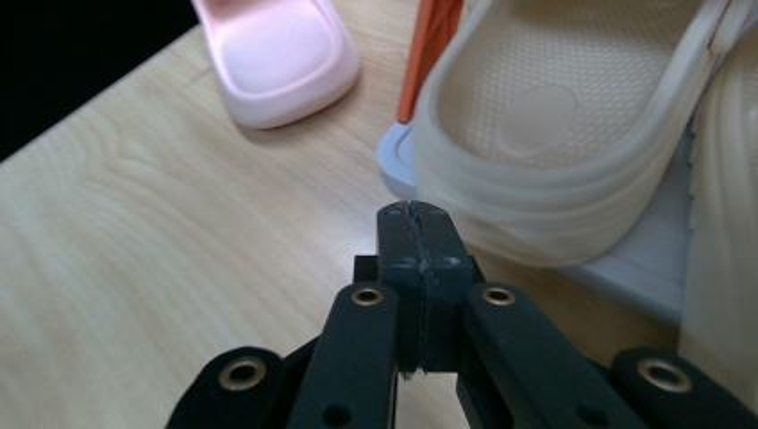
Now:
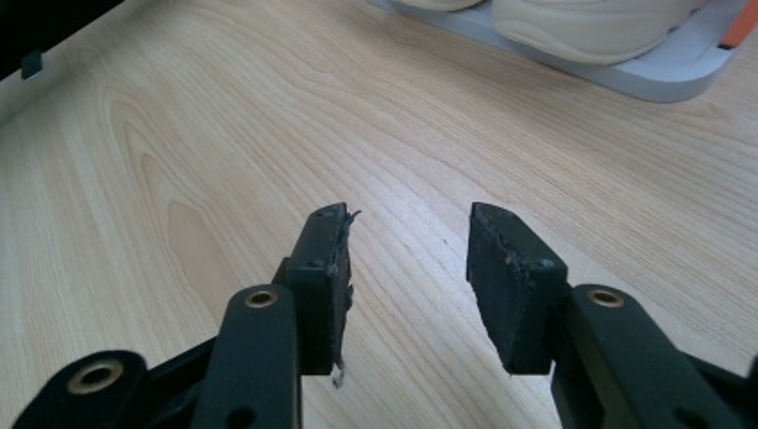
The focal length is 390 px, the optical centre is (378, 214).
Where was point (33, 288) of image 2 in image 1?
out of view
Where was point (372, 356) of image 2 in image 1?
out of view
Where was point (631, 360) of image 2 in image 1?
on the gripper
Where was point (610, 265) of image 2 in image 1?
out of view
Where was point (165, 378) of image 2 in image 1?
on the gripper
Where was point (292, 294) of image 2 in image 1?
on the gripper
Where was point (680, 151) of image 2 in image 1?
out of view
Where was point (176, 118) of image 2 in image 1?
out of view
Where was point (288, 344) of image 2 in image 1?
on the gripper
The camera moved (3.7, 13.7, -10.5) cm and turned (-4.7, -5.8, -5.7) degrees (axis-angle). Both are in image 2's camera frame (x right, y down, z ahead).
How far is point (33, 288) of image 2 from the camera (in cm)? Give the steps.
In image 1: out of view, so can't triangulate
Depth by eye ≈ 23.0 cm
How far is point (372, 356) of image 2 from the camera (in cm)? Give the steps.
In image 1: out of view, so can't triangulate
Depth by eye ≈ 15.9 cm
